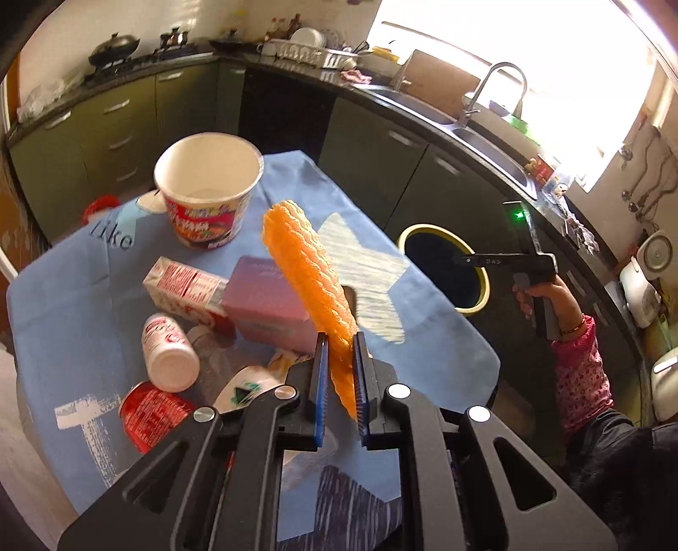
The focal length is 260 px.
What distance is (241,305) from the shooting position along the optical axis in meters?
0.196

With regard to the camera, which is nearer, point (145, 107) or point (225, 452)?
point (225, 452)

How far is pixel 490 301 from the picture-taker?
35.85 inches

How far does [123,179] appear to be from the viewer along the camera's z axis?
1.044 m

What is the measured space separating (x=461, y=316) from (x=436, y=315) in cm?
5.1

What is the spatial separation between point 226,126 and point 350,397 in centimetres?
166.6

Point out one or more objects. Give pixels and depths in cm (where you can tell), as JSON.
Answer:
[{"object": "small white bottle", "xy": [169, 352], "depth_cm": 16.8}, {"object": "purple box", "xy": [267, 297], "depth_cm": 20.0}, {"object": "blue cloth", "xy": [59, 304]}, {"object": "red can", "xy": [148, 417], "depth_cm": 14.7}, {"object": "noodle cup", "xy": [207, 186], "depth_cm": 33.0}]

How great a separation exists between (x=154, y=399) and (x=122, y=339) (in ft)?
0.398

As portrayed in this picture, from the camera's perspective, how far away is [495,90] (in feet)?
2.785

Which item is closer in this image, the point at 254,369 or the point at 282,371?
the point at 254,369

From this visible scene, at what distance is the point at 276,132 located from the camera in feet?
3.618

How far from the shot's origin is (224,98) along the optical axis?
45.54 inches

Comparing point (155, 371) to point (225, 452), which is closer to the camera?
point (225, 452)

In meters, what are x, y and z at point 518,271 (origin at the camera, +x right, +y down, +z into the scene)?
(0.267, -0.011, 0.314)

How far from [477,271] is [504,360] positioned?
764mm

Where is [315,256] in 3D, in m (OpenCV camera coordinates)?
(-0.010, -0.011, 0.123)

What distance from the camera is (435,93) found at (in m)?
0.980

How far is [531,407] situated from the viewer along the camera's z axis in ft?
3.331
